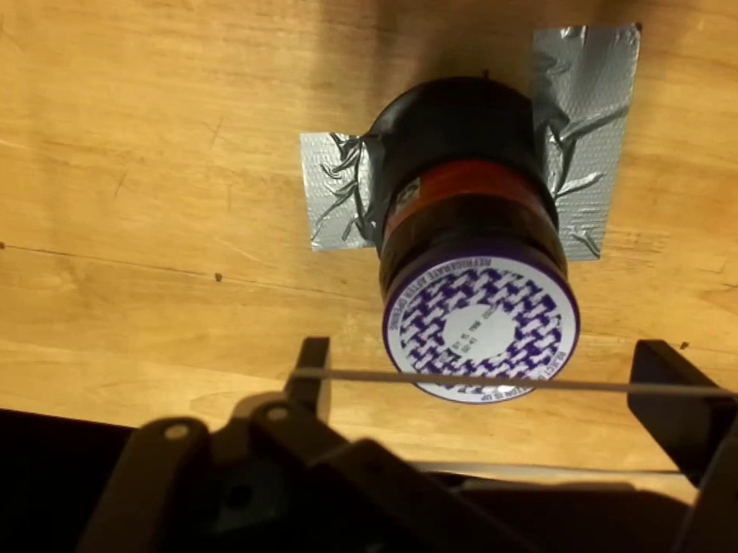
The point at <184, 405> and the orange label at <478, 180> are 29.7 centimeters apart.
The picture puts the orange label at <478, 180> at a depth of 20.8 centimeters.
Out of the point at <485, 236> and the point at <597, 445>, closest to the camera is the point at <485, 236>.
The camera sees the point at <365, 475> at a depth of 8.9 centimeters.
